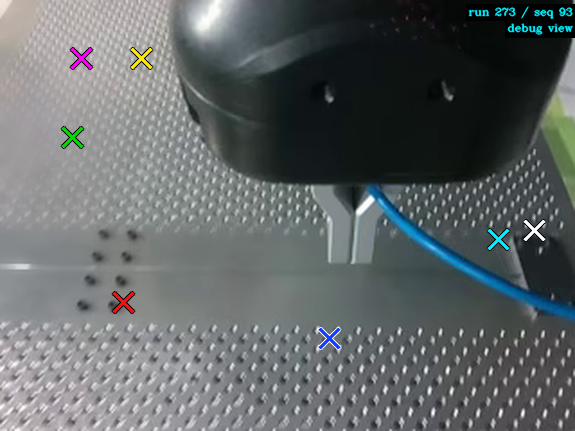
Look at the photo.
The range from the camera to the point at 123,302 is 54.5 cm.
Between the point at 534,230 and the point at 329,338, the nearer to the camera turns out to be the point at 329,338.
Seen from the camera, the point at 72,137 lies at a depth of 70.1 cm.
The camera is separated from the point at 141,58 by 81.4 cm.
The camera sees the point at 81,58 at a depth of 81.0 cm.
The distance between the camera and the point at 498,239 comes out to 59.5 cm.
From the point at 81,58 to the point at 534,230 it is 65.6 cm.
